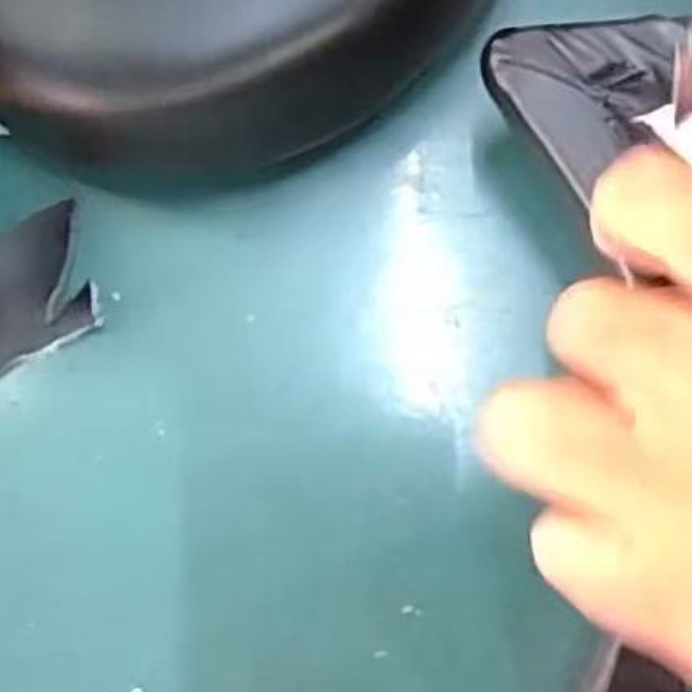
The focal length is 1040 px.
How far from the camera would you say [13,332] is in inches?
10.78

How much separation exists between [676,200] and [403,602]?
128mm

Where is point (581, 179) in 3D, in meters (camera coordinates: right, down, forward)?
(0.051, -0.036, 0.227)

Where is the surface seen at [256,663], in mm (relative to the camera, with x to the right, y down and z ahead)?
(-22, 78, 255)

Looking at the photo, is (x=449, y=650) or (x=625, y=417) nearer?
(x=625, y=417)

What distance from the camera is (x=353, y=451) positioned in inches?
10.46

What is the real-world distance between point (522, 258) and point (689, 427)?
4.60 inches

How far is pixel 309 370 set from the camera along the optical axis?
0.271 meters

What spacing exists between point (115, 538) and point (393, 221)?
109mm

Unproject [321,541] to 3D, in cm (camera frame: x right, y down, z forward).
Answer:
(-0.6, 4.9, 26.1)

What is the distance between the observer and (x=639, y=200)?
0.179 meters

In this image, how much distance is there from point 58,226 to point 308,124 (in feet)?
0.243

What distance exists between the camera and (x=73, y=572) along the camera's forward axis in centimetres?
26.0

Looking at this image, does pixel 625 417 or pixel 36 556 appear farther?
pixel 36 556

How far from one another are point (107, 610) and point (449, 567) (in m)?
0.086

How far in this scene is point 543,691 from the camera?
25.2cm

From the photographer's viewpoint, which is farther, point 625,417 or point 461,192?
point 461,192

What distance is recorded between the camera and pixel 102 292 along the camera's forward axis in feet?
0.902

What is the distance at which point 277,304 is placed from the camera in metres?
0.274

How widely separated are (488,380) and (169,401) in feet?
0.270

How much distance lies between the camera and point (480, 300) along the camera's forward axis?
270mm
